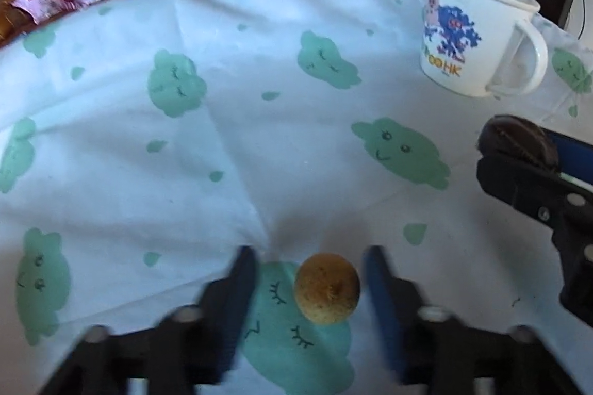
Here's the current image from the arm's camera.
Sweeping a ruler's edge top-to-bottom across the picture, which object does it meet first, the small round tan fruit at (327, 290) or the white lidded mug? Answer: the white lidded mug
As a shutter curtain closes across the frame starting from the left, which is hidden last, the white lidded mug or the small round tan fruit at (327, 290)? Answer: the white lidded mug
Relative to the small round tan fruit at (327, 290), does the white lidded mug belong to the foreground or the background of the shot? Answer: the background
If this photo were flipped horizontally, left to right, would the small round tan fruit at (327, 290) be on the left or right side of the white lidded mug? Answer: right
